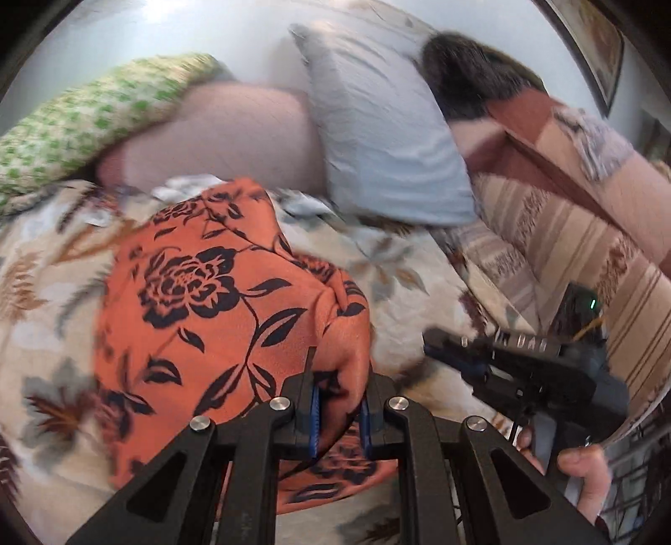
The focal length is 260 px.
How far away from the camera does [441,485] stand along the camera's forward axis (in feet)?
0.14

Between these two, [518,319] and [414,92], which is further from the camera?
[414,92]

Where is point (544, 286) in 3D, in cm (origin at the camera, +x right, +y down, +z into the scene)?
(46.7, -0.6, 43.7)

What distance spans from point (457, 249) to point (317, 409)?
536mm

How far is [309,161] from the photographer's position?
0.47 meters

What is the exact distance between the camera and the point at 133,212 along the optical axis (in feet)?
1.09

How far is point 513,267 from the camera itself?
0.48m

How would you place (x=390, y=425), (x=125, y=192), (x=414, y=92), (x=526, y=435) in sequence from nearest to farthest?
(x=390, y=425) → (x=526, y=435) → (x=125, y=192) → (x=414, y=92)

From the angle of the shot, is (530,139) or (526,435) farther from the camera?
(530,139)

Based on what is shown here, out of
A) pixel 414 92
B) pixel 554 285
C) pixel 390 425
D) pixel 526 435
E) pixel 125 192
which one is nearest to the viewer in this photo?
pixel 390 425

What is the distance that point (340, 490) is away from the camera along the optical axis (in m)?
0.15

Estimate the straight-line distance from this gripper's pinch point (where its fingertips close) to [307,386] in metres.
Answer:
0.05

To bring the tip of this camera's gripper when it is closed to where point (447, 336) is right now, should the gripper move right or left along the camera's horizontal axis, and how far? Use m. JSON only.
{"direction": "right", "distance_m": 0.089}

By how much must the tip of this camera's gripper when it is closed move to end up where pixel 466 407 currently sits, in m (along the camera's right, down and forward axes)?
(0.164, 0.113, 0.138)

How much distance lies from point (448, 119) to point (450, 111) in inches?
1.14

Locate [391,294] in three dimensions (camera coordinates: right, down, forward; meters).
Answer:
(0.086, 0.009, 0.388)

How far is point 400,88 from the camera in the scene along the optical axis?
0.45 meters

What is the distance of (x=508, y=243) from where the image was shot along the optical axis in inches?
20.92

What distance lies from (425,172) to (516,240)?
0.990ft

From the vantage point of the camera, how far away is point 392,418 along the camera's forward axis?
0.07 m

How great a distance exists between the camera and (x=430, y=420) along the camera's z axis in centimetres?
6.6

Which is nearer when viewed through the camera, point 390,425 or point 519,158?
point 390,425

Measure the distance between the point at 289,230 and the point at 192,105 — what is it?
33.8 centimetres

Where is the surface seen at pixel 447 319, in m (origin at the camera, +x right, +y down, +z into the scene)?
(0.182, 0.049, 0.390)

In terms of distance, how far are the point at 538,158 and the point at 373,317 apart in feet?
2.02

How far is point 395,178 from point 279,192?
0.718ft

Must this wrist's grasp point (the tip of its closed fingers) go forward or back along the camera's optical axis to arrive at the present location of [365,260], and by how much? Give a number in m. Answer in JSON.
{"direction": "forward", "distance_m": 0.294}
